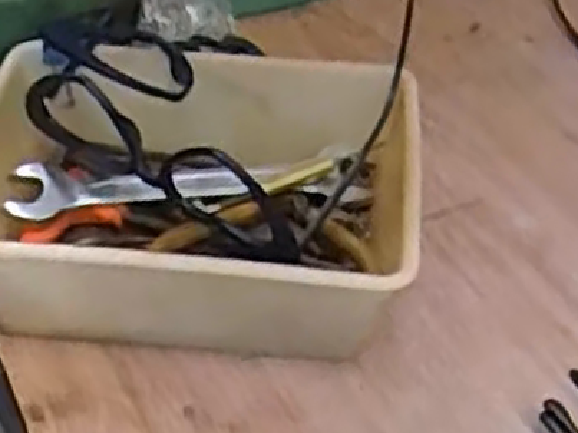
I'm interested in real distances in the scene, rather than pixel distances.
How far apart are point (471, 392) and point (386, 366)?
0.125ft

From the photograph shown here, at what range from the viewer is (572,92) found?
2.115ft

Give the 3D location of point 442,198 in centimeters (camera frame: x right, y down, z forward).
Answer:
(7.9, -0.9, 56.8)

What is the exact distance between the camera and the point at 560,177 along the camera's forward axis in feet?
1.916

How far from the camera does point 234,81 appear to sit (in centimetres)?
54.2

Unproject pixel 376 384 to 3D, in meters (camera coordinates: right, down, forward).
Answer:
(0.038, 0.073, 0.479)

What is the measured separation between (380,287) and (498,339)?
0.094 metres

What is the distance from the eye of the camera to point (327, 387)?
18.75 inches

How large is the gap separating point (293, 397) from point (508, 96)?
25.7 cm

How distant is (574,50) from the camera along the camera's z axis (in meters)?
0.678

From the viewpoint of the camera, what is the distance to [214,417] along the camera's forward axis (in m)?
0.466

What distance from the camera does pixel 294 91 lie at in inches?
21.72

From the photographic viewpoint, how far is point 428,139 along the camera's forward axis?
60.3cm

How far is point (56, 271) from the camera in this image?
0.443 m

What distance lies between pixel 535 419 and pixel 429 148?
18.7 cm

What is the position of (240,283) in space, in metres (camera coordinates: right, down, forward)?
(-0.020, 0.027, 0.440)

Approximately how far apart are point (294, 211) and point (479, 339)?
4.14 inches
